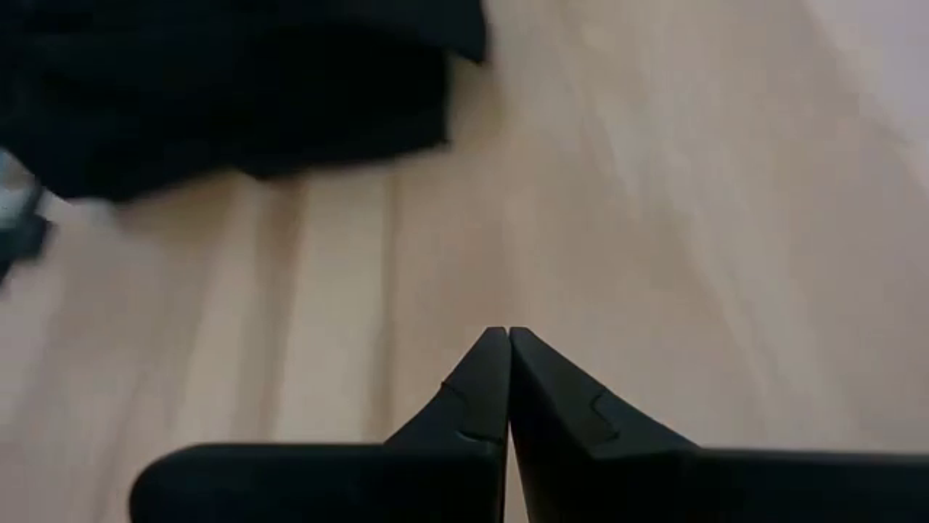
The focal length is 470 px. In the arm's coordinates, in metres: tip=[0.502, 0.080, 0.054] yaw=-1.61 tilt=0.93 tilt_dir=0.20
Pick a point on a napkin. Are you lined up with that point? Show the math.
Napkin: at (218, 87)
Going straight down, the gripper lands at: (546, 403)
Gap right in the image ≈ -0.133 m
Gap up in the image ≈ 0.143 m
Image right, in the arm's axes = (cos(yaw), sin(yaw)) = (cos(-1.61), sin(-1.61)) = (-0.039, -0.999)
Image up, in the arm's axes = (-sin(yaw), cos(yaw)) = (0.999, -0.039)
Move = gap right * image right + gap up * image up = -0.133 * (-0.039, -0.999) + 0.143 * (0.999, -0.039) = (0.148, 0.127) m
Goal = tip + move = (0.502, 0.080) + (0.148, 0.127) = (0.650, 0.207) m
Length of the move = sqrt(0.148^2 + 0.127^2) = 0.195 m
Lined up (within 0.02 m)? 0.195 >= 0.02, so no
